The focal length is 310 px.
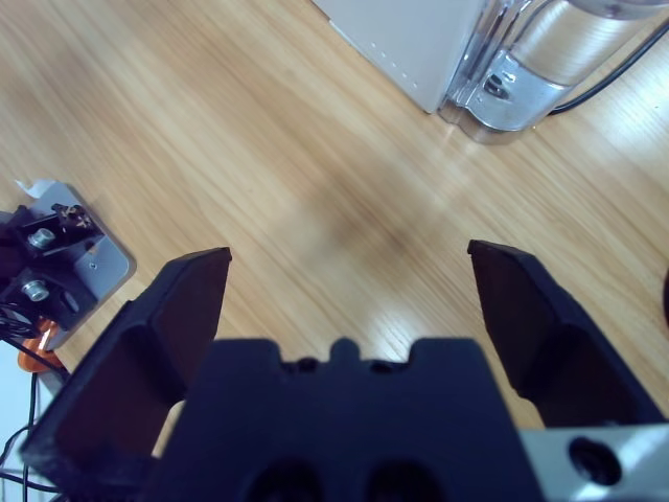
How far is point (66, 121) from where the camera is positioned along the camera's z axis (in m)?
0.28

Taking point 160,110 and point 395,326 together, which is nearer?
point 395,326

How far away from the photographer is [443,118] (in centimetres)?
26.3

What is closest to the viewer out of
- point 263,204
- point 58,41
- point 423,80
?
point 423,80

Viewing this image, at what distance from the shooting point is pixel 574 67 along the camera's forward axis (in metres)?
0.16

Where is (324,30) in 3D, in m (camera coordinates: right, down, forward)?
(-0.017, -0.210, 0.276)

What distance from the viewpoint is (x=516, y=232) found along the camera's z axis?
255 mm

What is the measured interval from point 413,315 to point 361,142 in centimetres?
15.3

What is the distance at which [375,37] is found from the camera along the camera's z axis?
239 mm

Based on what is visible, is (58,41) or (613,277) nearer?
(613,277)

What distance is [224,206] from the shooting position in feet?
0.88

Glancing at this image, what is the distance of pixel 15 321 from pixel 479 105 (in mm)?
387

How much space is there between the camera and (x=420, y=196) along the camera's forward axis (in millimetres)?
261

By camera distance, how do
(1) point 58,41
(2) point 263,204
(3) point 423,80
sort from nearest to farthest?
(3) point 423,80 → (2) point 263,204 → (1) point 58,41

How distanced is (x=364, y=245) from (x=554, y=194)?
6.41 inches

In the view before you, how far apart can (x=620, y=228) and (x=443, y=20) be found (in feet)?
0.71

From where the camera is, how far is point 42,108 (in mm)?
284

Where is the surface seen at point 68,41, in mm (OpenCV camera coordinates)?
(-267, -219, 288)

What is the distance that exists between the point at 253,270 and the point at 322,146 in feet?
0.40

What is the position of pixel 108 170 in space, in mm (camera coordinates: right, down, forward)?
(-211, -85, 276)

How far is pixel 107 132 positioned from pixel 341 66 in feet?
0.72

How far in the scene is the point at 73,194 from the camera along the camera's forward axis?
0.28 meters

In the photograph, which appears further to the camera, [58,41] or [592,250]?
[58,41]
